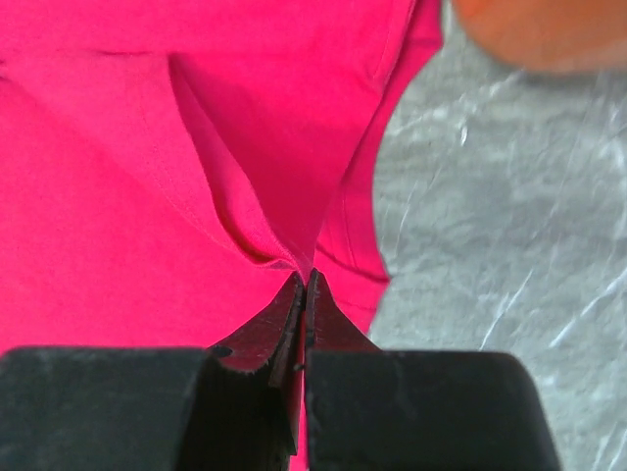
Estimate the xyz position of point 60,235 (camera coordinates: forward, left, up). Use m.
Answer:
(0.248, 0.170, -0.001)

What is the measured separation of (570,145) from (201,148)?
0.737 ft

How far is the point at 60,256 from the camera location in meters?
0.25

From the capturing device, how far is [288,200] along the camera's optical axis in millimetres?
233

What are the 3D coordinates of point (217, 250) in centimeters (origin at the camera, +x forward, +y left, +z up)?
(24.9, 6.7, -1.1)

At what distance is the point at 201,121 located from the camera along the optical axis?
0.23 m

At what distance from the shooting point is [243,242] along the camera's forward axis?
225mm

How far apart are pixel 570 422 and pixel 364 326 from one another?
0.17m

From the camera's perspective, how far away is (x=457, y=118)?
0.766ft

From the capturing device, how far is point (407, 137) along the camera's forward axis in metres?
0.24

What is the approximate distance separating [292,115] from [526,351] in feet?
0.73

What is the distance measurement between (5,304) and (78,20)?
0.19 m

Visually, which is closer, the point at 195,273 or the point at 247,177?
the point at 247,177

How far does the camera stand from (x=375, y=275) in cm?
25.3

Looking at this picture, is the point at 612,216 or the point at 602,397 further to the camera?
the point at 602,397

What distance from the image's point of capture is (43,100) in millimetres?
229

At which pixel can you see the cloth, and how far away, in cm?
(254, 197), 21.8 cm

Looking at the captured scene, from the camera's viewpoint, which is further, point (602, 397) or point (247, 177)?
point (602, 397)
